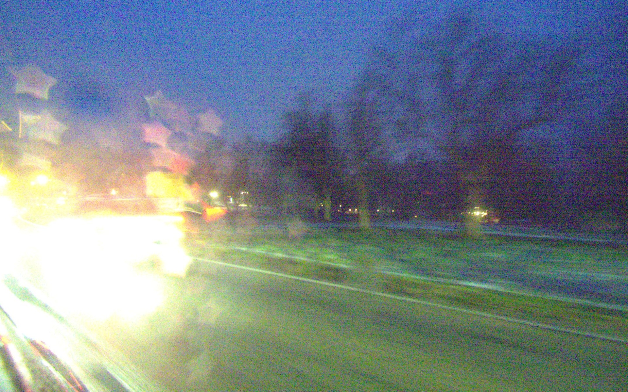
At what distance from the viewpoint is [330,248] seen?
404 inches

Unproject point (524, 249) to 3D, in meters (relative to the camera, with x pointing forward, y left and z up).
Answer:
(9.28, -6.12, -1.49)

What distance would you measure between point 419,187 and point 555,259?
7.68 metres

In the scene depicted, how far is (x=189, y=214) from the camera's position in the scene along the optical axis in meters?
6.67

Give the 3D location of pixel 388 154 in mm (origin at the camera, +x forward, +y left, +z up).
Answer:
(14306, -3477, 1744)

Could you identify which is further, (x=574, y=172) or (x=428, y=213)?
(x=428, y=213)

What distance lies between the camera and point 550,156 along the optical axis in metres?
13.0

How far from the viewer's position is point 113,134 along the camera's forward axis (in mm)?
13247

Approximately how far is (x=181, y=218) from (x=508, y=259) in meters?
7.54

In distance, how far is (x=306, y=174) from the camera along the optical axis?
2468 centimetres

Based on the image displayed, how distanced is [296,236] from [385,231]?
474 centimetres

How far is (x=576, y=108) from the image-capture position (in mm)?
10304

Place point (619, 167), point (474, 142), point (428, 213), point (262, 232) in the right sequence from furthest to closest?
point (428, 213)
point (619, 167)
point (262, 232)
point (474, 142)

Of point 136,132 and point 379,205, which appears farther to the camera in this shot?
point 379,205

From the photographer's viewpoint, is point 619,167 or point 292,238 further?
point 619,167

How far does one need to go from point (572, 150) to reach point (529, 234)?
12.7 m

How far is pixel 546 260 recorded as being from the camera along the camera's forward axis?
24.8 ft

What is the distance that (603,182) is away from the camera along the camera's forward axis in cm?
2112

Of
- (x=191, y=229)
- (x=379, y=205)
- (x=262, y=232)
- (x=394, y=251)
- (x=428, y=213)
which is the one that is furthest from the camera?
(x=428, y=213)

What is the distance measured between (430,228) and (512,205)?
15.8m

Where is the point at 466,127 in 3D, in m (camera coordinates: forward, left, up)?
(12.10, -5.82, 2.42)

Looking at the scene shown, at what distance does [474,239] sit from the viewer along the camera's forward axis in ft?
39.2

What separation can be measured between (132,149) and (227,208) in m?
64.6
